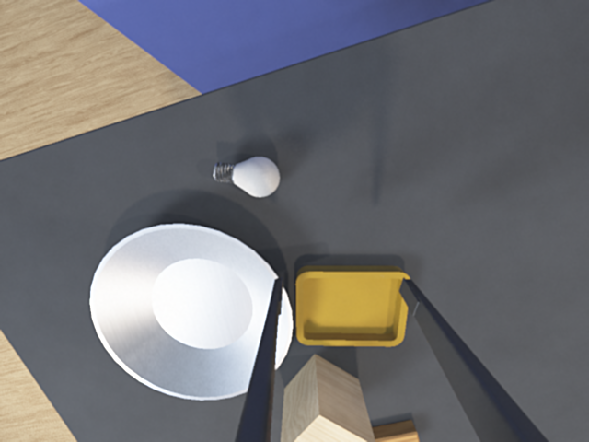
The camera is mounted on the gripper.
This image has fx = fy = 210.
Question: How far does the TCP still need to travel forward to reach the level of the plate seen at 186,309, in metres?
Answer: 0.034 metres

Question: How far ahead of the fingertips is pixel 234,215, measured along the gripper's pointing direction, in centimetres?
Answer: 5.9 centimetres

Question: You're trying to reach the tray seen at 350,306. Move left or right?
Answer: right

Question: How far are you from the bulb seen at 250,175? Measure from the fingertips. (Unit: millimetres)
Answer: 90 millimetres

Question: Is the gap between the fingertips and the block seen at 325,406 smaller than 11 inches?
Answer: yep

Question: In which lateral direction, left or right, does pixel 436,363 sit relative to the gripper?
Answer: right

